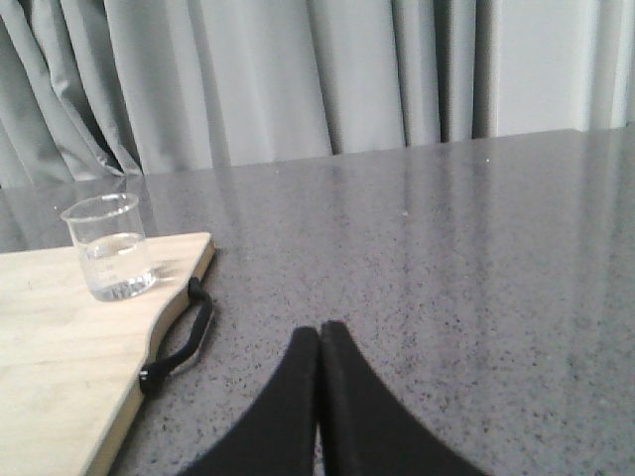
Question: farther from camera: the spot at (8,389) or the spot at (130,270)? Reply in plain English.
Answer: From the camera's viewpoint, the farther of the spot at (8,389) and the spot at (130,270) is the spot at (130,270).

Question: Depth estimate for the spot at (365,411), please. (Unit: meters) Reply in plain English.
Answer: From where the picture was taken, the spot at (365,411) is about 0.077 m away.

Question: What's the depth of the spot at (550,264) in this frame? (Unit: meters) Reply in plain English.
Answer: The spot at (550,264) sits 0.350 m from the camera.

